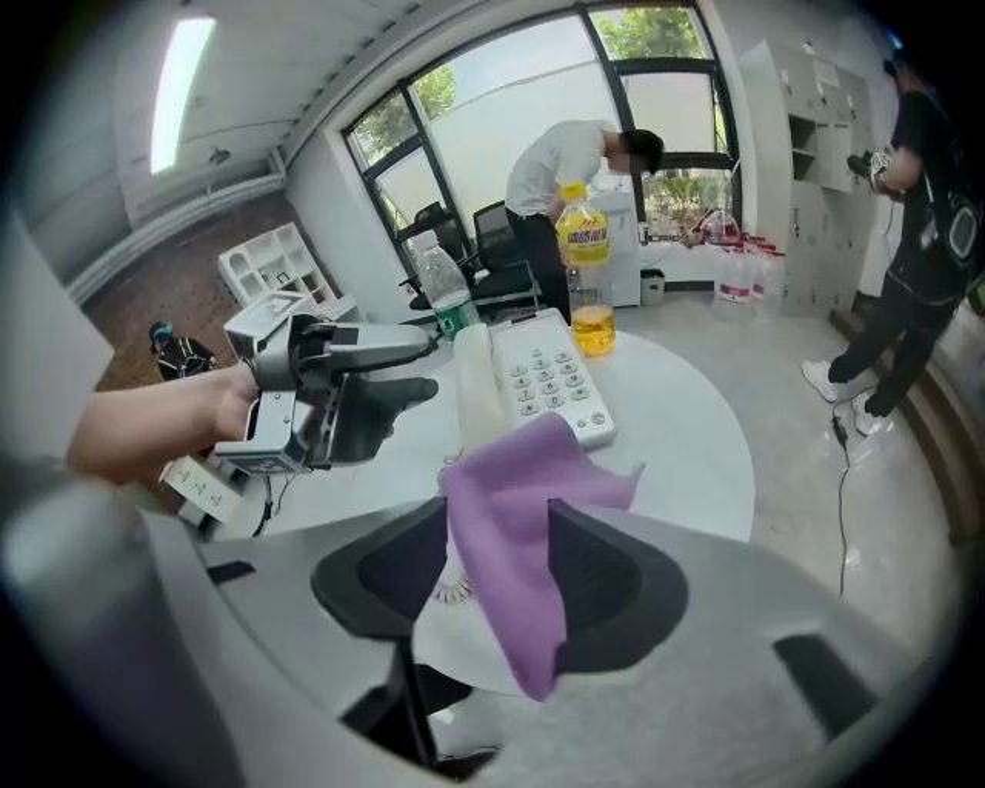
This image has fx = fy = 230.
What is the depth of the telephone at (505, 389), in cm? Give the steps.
Real size ≈ 15.3 cm
Endpoints: (457, 399), (587, 374)
Size in the image = √((587 − 457)² + (399 − 374)²) = 132 px
Depth = focal length × real size ÷ size in the image = 230 × 15.3 ÷ 132 = 26.7 cm
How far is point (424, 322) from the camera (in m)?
2.902
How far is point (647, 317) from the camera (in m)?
1.504
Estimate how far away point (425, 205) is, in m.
2.132
